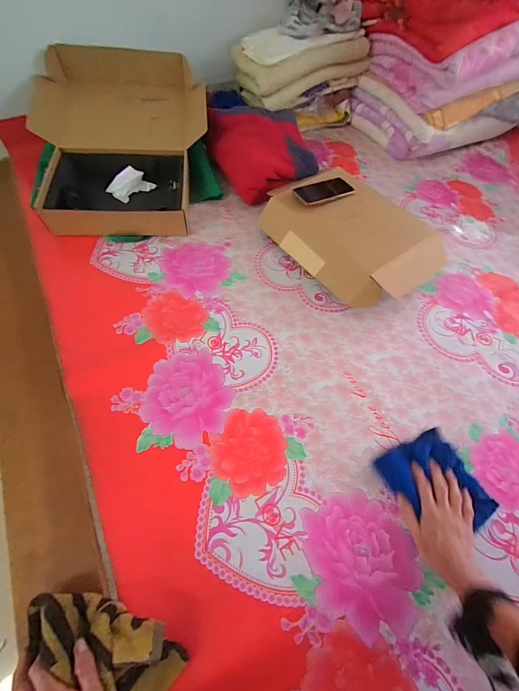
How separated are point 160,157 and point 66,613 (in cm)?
98.8

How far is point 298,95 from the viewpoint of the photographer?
974 mm

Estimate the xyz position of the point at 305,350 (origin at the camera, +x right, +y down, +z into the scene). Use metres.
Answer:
(0.101, 0.010, 0.662)

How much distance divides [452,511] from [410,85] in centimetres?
112.9

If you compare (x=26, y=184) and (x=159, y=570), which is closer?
(x=159, y=570)

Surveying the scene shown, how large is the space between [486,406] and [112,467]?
2.410 ft

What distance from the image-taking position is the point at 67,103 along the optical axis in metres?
0.816

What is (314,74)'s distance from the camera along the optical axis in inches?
37.34

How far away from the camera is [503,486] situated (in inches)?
20.97

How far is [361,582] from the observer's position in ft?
1.528

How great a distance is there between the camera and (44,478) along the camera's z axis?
0.495 meters

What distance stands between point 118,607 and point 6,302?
24.76 inches

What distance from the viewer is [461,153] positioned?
106.4cm

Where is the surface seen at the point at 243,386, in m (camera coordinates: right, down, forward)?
(-0.033, 0.085, 0.618)

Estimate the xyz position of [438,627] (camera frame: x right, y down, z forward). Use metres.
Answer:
(0.260, 0.409, 0.437)

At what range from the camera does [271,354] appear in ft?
2.142

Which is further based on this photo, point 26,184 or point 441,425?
point 26,184

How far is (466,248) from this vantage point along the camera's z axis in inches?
32.20

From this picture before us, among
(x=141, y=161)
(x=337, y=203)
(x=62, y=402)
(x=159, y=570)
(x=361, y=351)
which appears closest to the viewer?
(x=159, y=570)

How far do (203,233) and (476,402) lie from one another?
762mm

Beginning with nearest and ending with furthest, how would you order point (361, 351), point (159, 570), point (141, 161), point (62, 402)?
point (159, 570) < point (62, 402) < point (361, 351) < point (141, 161)

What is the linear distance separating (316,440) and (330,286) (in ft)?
1.227

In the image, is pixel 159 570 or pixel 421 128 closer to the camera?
pixel 159 570
